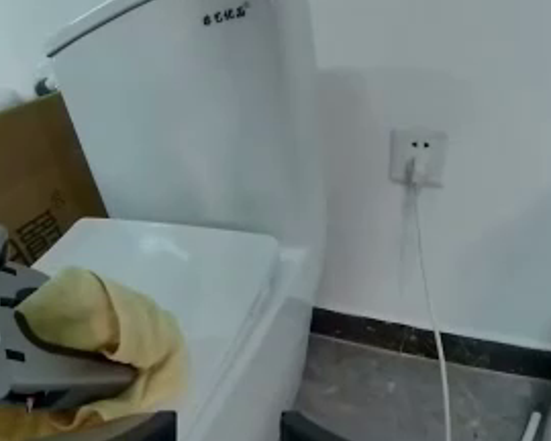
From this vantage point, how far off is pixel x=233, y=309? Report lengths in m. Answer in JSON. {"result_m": 0.261}
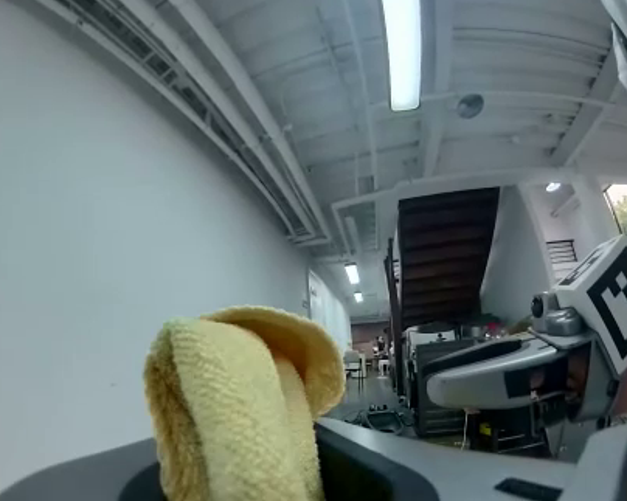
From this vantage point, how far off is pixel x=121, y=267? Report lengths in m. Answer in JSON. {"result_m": 0.774}
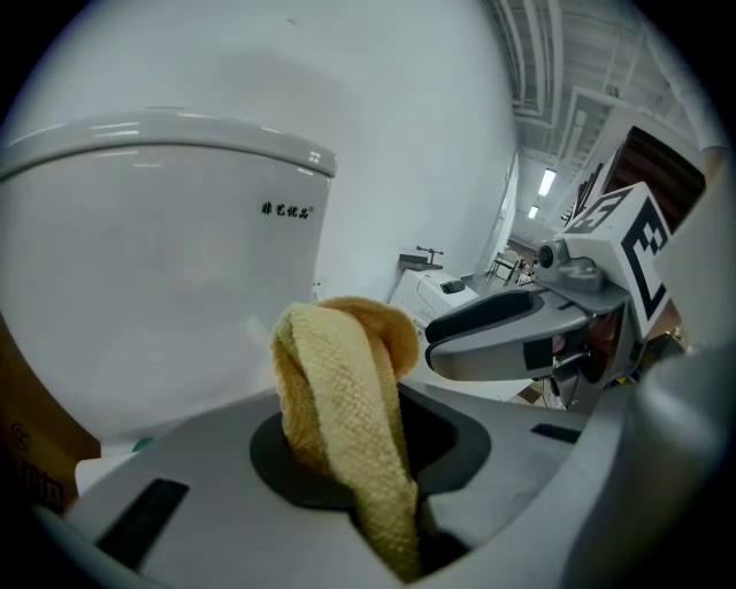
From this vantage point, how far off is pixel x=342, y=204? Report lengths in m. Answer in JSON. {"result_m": 0.412}
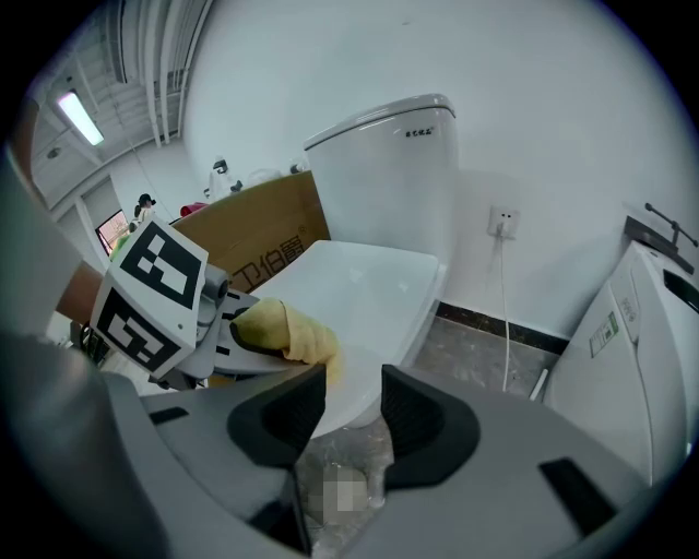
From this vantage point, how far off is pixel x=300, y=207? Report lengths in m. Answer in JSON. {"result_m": 0.531}
